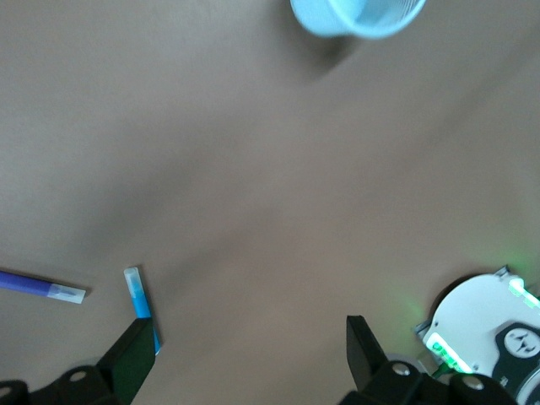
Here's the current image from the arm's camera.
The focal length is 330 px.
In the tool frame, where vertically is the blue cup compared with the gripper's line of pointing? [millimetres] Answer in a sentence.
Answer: Relative to where the jaws point in the wrist view, the blue cup is 214 mm up.
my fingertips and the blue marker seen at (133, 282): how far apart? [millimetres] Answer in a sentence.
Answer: The gap between the jaw tips and the blue marker seen at (133, 282) is about 265 mm.
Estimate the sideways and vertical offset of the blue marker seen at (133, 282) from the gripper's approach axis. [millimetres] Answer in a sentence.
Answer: Aligning the claw with the blue marker seen at (133, 282) in gripper coordinates takes 149 mm left and 57 mm down.
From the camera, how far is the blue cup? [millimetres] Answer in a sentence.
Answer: Measured from the camera, the blue cup is 301 mm away.
